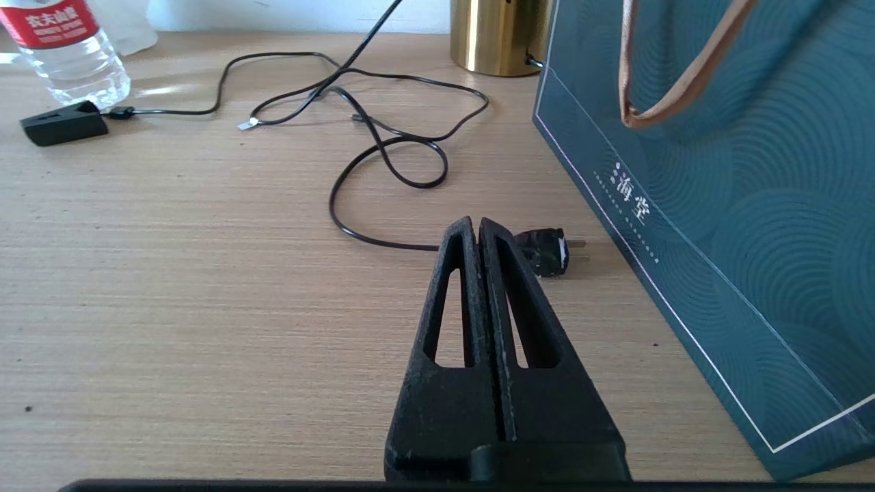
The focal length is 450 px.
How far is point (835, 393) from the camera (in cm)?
16.8
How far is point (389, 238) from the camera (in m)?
0.313
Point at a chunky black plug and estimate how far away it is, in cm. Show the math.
Location: (547, 251)
Opposite edges: (538, 229), (548, 277)
Span in pixels = √((548 - 538)² + (277 - 229)²) = 49 px
Physical span ≈ 3.2 cm
Depth = focal length · physical span / span in pixels = 450 · 3.2 / 49 = 29.4 cm
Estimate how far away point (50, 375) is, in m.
0.245
